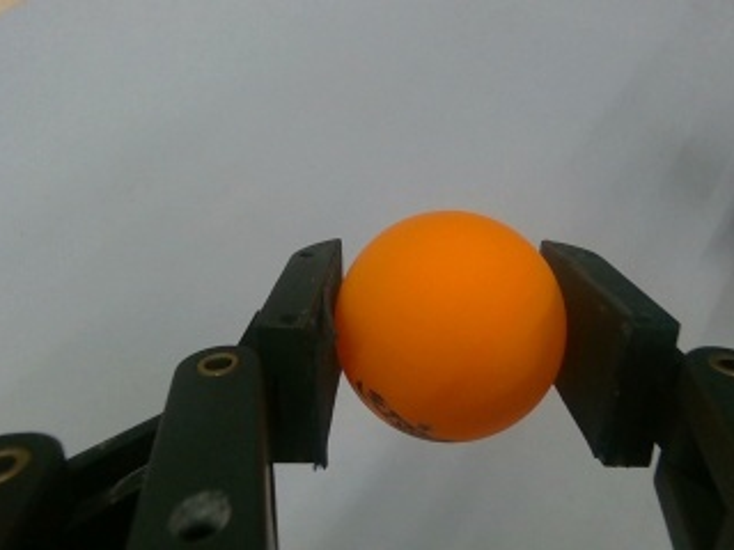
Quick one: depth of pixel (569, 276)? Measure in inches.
about 3.5 in
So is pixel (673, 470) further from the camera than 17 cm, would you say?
no
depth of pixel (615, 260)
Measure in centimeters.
about 24.9 cm
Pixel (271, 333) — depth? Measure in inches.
about 3.0 in
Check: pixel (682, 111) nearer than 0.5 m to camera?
yes
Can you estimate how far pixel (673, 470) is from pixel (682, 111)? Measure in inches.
about 12.0 in
